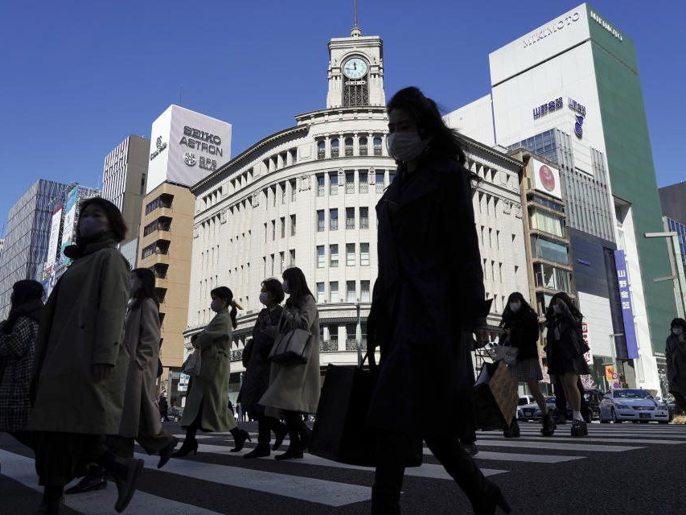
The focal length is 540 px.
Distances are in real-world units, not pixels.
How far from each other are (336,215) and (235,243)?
11543 millimetres

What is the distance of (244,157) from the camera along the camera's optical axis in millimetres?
50988

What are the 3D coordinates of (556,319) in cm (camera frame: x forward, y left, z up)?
(684, -272, -79)

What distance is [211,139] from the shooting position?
223 ft

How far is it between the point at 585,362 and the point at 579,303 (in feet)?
185

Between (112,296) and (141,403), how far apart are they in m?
1.82

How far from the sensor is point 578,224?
61.8m

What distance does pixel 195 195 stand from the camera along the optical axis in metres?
59.6

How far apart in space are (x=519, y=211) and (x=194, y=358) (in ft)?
169

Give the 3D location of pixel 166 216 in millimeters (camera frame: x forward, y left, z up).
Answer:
(58508, 19338, 4526)

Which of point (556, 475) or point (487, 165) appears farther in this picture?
point (487, 165)

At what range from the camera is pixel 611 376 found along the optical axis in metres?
51.3

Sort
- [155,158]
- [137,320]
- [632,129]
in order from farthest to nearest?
[632,129] > [155,158] > [137,320]

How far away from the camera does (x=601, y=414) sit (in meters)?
17.4

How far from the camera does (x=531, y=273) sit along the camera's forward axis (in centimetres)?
5299

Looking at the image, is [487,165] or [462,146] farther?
[487,165]

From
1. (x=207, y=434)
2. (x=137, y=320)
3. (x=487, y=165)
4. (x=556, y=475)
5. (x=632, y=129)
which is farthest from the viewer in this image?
(x=632, y=129)

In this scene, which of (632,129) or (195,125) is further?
(632,129)

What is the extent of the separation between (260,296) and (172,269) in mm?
54900

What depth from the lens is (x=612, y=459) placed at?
3.97 metres

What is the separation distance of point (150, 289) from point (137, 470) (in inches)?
84.9

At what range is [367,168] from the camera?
145 feet

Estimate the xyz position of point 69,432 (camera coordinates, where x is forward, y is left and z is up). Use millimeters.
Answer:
(2583, 1318, -843)
